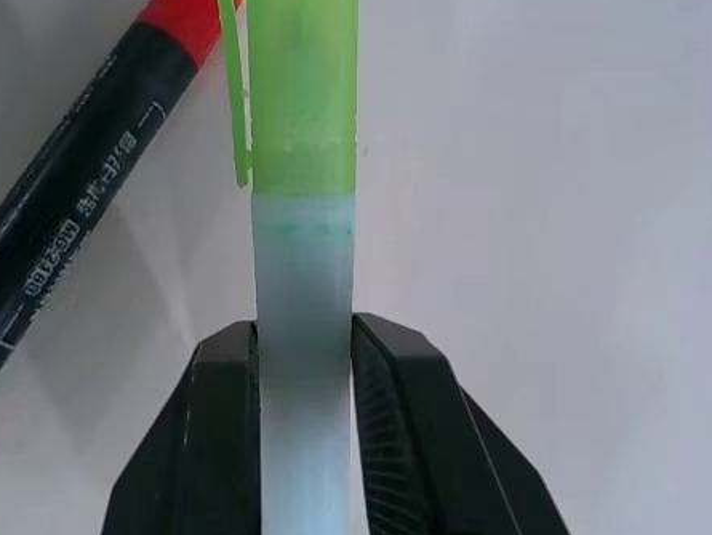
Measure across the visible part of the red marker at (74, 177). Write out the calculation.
Physical span ~ 1.8 cm
Edge pixels: (37, 151), (110, 203)
Apparent span = sqrt((110 - 37)**2 + (203 - 151)**2) = 90 px
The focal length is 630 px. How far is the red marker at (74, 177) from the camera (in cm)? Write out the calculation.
Distance = focal length * physical span / apparent span = 630 * 1.8 / 90 = 12.6 cm
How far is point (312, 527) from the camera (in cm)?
10.6
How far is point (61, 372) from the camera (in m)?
0.143
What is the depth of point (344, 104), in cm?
8.8
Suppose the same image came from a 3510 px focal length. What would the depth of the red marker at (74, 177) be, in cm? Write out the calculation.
Distance = focal length * physical span / apparent span = 3510 * 1.8 / 90 = 70.2 cm
